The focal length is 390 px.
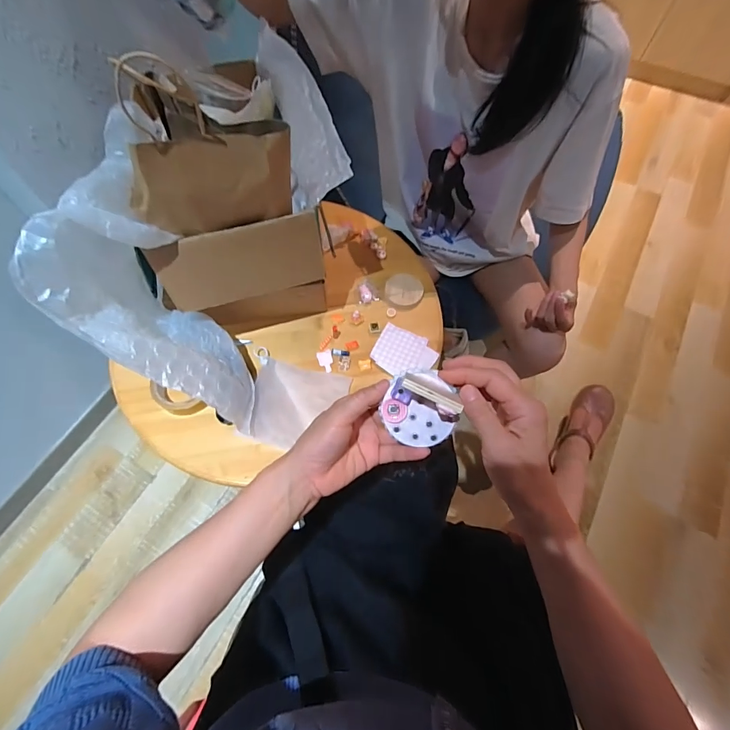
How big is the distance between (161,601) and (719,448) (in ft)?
4.33

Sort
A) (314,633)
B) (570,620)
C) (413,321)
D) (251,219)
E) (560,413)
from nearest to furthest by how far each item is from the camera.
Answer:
(570,620)
(314,633)
(251,219)
(413,321)
(560,413)

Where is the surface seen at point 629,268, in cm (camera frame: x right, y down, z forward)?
(89.5, -32.6, 131.2)

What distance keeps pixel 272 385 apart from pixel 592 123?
2.084 ft

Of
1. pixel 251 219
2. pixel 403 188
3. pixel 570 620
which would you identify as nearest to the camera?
pixel 570 620

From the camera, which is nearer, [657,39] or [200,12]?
[200,12]

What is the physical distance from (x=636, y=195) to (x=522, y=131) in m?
1.14

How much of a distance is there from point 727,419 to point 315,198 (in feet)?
4.07

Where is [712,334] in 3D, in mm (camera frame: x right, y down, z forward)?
(1060, -94, 1184)

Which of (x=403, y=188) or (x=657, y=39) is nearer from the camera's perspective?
(x=403, y=188)

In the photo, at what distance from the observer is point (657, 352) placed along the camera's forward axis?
1189 mm

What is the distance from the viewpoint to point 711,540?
96.7 centimetres

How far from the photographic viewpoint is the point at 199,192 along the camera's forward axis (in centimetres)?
41.9

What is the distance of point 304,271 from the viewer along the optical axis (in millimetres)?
551

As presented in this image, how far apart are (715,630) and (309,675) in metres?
1.06

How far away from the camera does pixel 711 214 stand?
136.0cm

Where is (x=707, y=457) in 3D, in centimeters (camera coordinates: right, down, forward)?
(91.2, 24.7, 103.1)

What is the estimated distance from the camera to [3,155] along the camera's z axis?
1.830 feet

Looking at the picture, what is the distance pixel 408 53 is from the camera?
0.64m

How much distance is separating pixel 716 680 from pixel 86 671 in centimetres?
124.0

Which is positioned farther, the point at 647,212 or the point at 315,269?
the point at 647,212

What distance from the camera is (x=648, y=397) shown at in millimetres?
1131

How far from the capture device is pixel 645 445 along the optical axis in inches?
42.78
